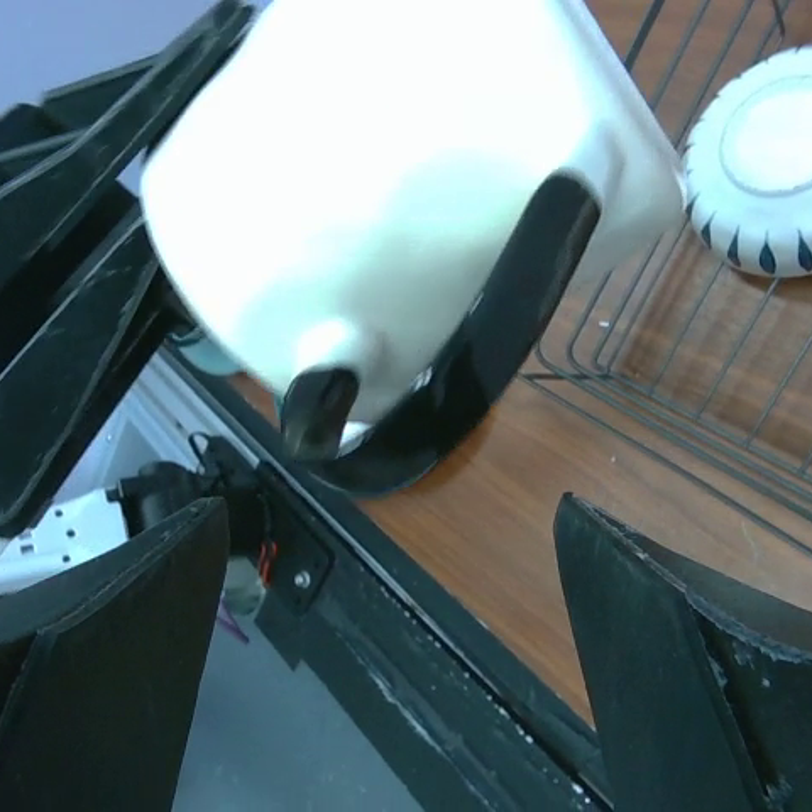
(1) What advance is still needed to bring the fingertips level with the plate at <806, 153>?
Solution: 20.6 centimeters.
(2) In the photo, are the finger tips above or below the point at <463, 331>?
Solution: Below.
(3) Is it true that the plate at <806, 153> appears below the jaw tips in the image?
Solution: No.
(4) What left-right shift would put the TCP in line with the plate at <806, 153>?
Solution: Right 19.1 centimeters.
